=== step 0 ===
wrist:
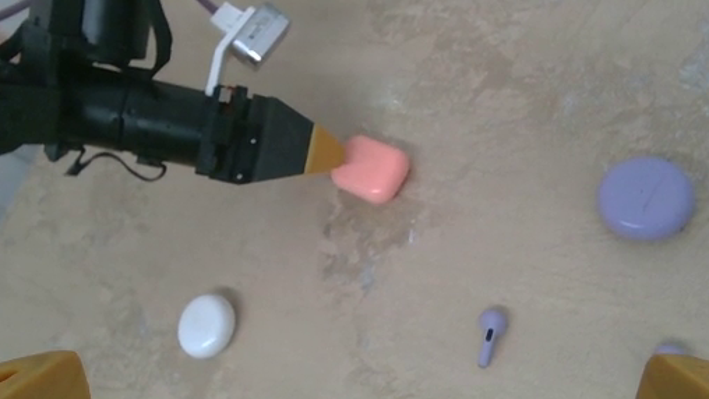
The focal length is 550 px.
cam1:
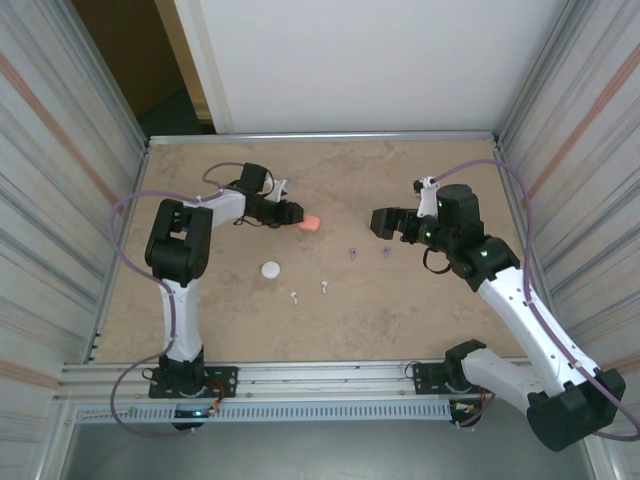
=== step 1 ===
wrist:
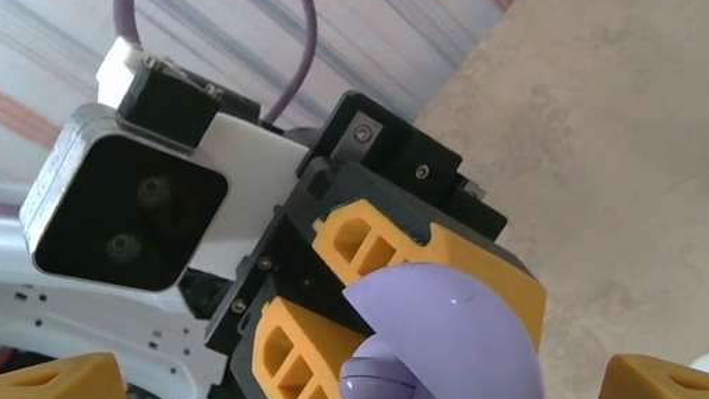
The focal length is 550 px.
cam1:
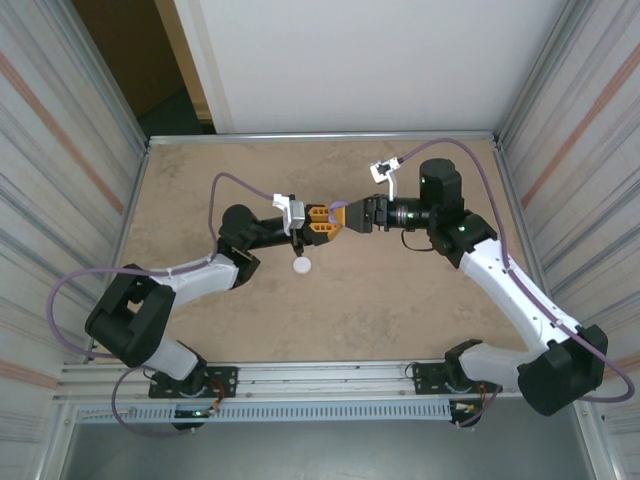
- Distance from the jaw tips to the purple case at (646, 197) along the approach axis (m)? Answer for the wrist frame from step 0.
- 0.199 metres
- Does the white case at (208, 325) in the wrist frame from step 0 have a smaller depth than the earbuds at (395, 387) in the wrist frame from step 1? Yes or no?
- No
